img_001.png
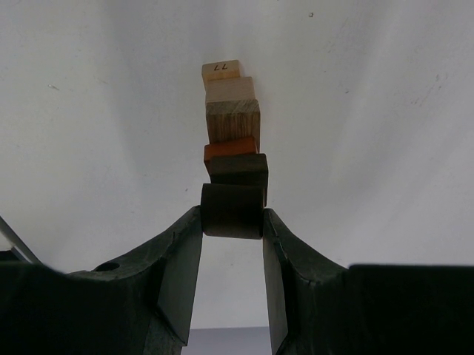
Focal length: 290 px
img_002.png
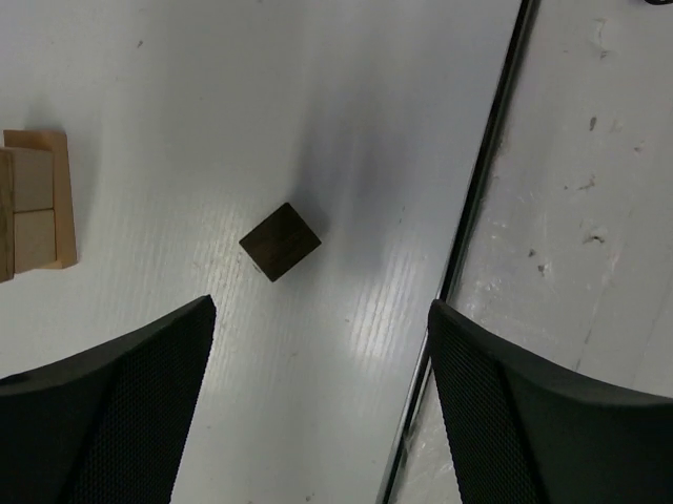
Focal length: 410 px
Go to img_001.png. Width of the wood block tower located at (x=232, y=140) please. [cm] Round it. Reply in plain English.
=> The physical width of the wood block tower located at (x=232, y=140) comes out to 3 cm.
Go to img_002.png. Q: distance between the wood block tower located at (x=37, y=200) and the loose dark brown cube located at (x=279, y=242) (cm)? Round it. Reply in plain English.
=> Between the wood block tower located at (x=37, y=200) and the loose dark brown cube located at (x=279, y=242), the distance is 12 cm.
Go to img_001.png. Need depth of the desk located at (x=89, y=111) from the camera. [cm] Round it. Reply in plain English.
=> The desk located at (x=89, y=111) has a depth from the camera of 22 cm.
